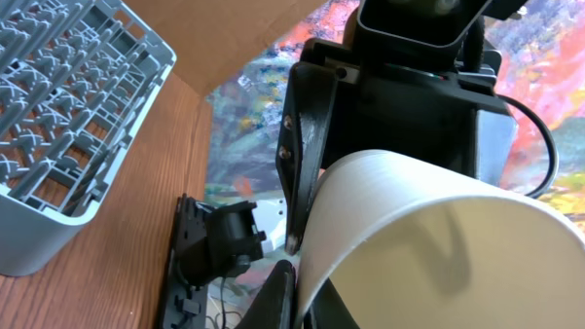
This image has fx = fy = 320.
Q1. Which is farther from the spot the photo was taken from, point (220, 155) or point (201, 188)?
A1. Point (220, 155)

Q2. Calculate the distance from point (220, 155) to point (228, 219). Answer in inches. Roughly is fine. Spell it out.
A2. Twenty-six inches

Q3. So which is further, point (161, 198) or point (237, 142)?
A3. Point (237, 142)

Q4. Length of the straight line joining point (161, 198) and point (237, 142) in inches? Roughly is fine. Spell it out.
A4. Nineteen inches

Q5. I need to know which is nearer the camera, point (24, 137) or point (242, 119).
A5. Point (24, 137)

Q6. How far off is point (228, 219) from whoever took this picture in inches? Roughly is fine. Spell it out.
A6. Sixteen inches

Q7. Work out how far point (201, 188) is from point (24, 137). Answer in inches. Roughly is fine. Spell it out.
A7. Thirteen inches

